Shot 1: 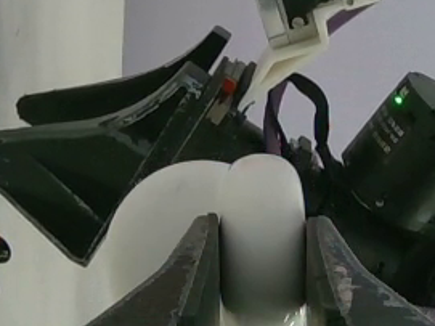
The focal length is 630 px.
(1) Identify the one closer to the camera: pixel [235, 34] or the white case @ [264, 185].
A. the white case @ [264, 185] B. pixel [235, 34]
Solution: A.
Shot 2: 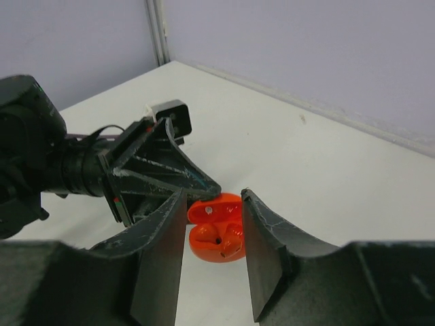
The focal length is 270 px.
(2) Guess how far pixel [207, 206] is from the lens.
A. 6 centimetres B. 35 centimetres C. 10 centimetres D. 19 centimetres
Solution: D.
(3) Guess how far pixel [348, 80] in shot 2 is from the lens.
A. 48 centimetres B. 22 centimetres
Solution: A.
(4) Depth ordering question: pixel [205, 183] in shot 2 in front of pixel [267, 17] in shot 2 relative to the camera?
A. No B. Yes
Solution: B.
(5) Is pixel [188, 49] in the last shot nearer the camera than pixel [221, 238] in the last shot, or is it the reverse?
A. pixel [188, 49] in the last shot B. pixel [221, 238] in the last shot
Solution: B.
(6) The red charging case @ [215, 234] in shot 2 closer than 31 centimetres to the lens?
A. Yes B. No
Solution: A.
